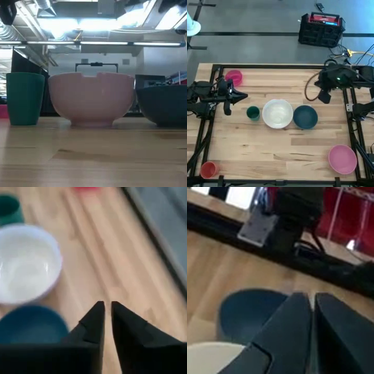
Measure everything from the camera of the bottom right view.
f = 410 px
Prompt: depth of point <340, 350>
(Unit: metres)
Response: around 0.075 metres

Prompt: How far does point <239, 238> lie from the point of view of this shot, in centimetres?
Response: around 76.2 centimetres

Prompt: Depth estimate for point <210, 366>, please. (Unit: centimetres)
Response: around 40.0 centimetres

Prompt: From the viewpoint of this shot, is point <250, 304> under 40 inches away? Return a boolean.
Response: true

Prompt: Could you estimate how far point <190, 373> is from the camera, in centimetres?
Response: around 38.7 centimetres

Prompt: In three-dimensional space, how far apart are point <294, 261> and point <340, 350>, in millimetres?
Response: around 694 millimetres

